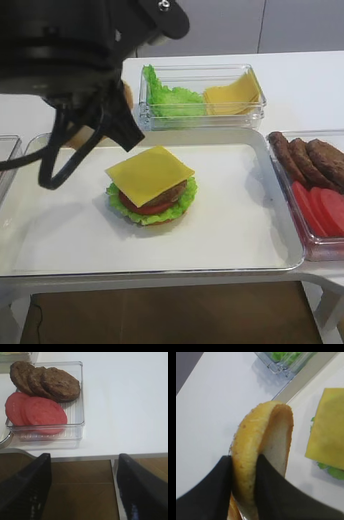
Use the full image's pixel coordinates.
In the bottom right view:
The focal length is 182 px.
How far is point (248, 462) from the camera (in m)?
0.105
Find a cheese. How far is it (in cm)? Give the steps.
Pixel: (335, 430)
Endpoints: (332, 388), (332, 466)
Span in pixels = 466 − 388 = 78 px
True span ≈ 9.0 cm
Distance = focal length × true span / span in pixels = 182 × 9.0 / 78 = 21.0 cm
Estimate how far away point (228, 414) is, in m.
0.419
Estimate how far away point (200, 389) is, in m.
0.518
